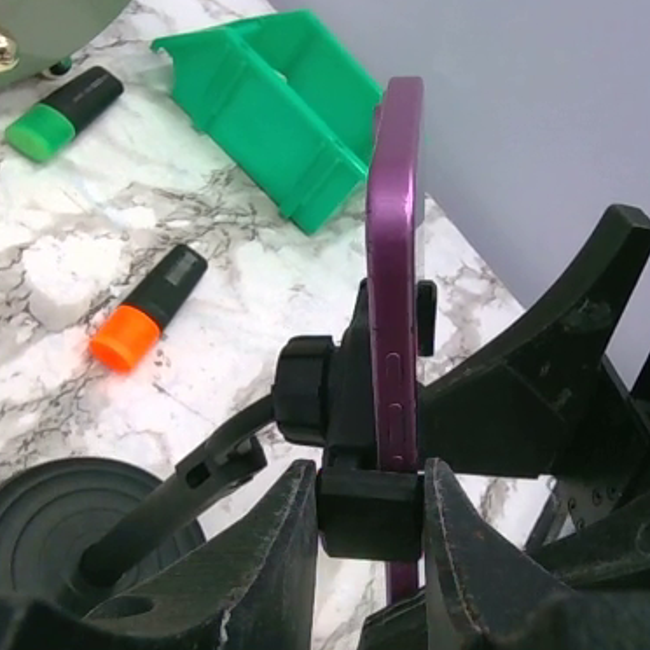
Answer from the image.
Query: the orange highlighter near 130,331 how wide
[inches] Answer in JSON.
Result: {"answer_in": 1.0}
Query: What's the length of the vector from the orange highlighter near 130,331 to the green highlighter near 72,107, in inches? Answer in JSON.
Result: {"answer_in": 6.4}
